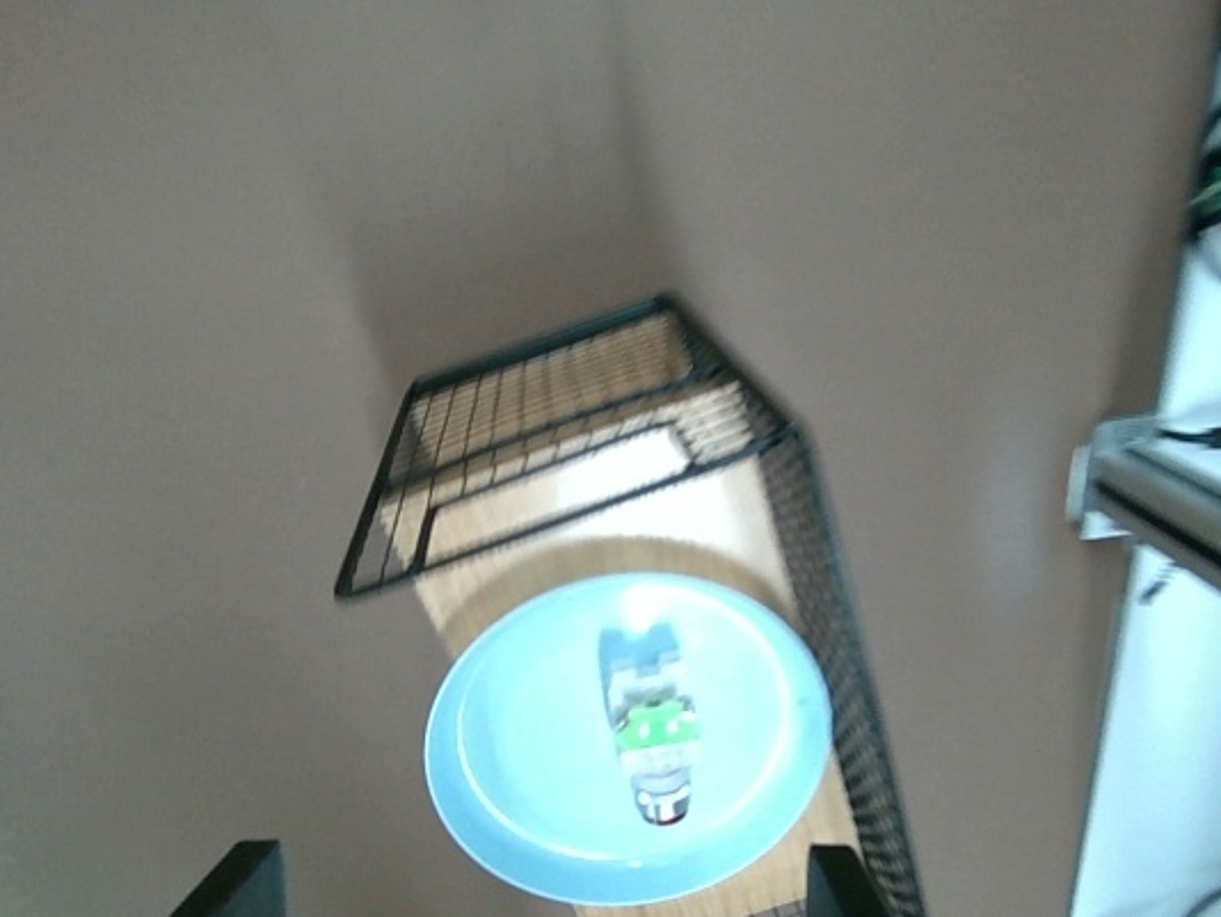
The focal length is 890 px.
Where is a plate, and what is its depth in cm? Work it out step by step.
Position in the image: (627, 737)
Endpoints: (428, 738), (828, 738)
Size in the image = 828 − 428 = 400 px
True size ≈ 18.2 cm
Distance from the camera = focal length × true size / size in the image = 890 × 18.2 / 400 = 40.5 cm
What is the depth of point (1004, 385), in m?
0.528
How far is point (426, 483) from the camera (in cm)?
36.0
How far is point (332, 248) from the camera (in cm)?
46.4
